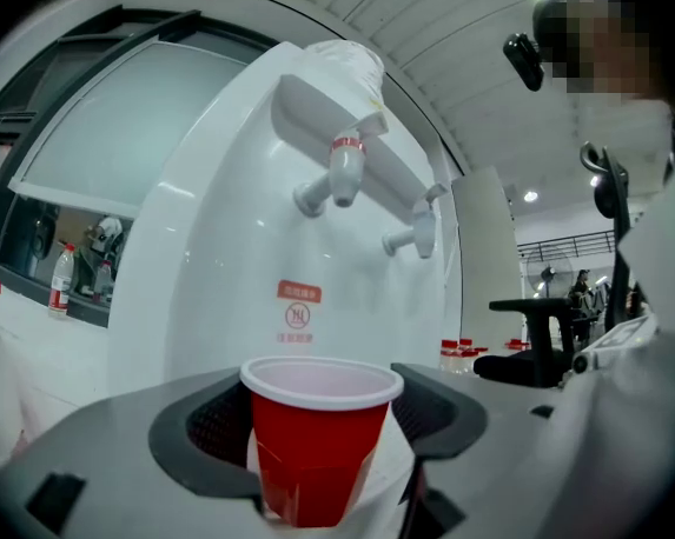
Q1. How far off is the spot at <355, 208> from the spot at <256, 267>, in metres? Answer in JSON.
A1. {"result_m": 0.117}

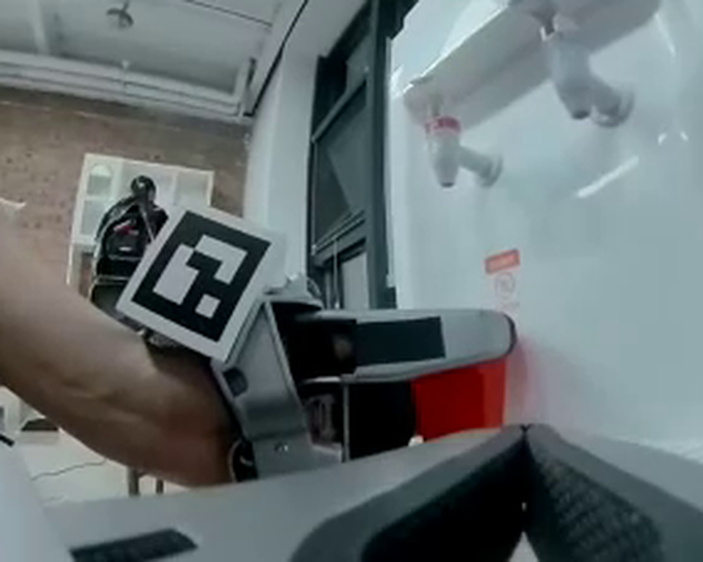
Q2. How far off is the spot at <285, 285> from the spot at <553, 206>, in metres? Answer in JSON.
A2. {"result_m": 0.164}

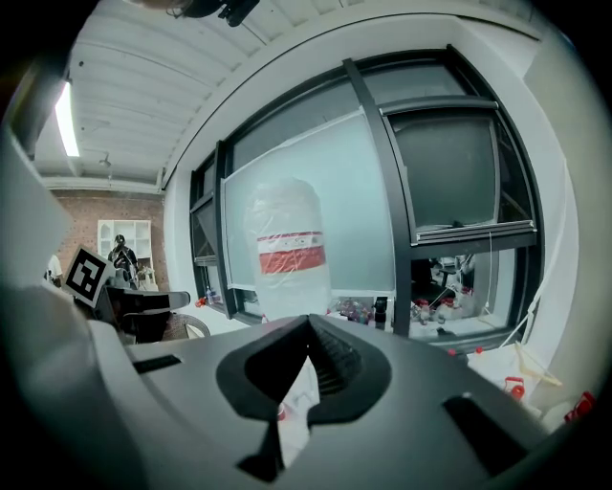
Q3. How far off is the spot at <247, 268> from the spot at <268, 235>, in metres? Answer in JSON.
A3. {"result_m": 1.153}

